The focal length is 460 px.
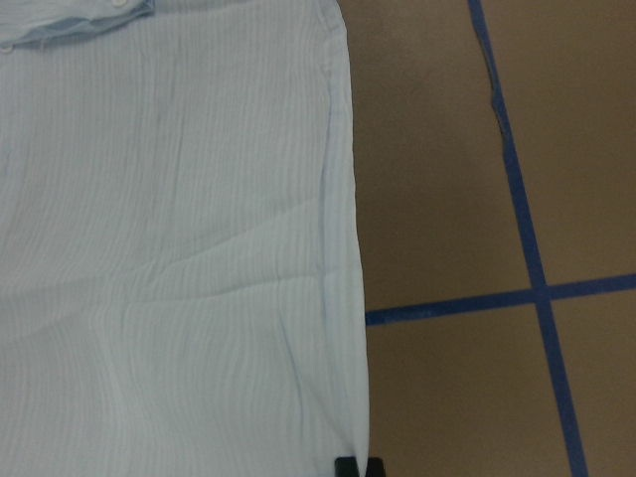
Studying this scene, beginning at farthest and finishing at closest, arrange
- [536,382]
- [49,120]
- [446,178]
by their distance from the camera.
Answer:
1. [49,120]
2. [446,178]
3. [536,382]

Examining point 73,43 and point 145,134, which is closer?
point 145,134

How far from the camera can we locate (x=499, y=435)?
29.2cm

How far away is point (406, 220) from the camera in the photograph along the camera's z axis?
0.324m

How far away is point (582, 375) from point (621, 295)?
0.059 meters

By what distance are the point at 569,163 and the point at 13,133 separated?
16.30 inches

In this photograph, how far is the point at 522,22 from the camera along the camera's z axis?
34.6 cm

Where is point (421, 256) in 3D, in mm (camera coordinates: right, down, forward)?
(71, 14, 318)

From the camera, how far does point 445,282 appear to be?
1.027 ft

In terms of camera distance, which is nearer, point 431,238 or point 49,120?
point 431,238

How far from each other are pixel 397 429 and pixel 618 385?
0.469ft

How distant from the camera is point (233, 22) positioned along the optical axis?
1.166ft

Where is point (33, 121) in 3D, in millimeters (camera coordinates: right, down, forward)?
(-221, -89, 354)

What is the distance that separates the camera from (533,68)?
338 millimetres

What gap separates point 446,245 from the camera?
1.042 ft

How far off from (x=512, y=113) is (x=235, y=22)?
8.66 inches

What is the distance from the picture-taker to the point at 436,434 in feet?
0.970

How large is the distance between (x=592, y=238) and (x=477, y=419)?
14.4cm

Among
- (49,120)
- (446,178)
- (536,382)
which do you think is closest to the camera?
(536,382)

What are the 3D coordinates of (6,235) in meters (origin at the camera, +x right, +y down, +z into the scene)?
(-0.229, -0.001, 0.335)

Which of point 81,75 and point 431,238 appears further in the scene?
point 81,75

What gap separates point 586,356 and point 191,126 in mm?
310

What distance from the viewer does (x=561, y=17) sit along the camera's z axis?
1.127ft
